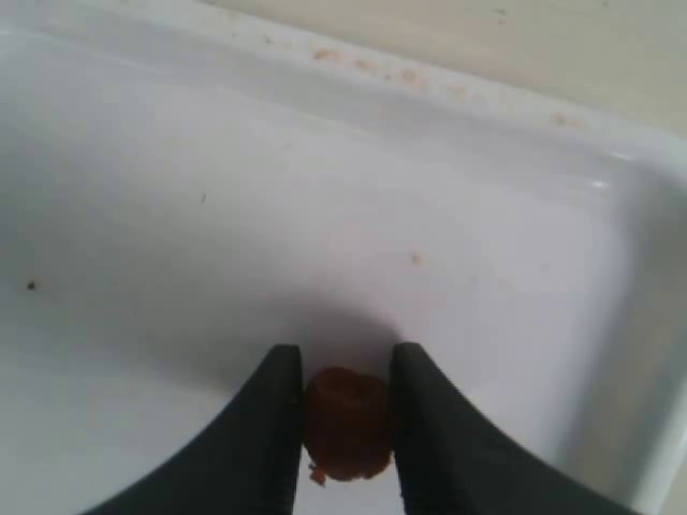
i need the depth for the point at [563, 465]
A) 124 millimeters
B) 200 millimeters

A) 124 millimeters

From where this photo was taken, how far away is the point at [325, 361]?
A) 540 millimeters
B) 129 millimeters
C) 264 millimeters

B) 129 millimeters

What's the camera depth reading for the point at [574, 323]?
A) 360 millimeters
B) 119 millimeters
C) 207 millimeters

B) 119 millimeters

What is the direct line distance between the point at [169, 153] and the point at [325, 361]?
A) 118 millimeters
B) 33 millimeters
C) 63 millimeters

C) 63 millimeters

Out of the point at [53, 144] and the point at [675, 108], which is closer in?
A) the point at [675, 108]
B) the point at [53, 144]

A) the point at [675, 108]

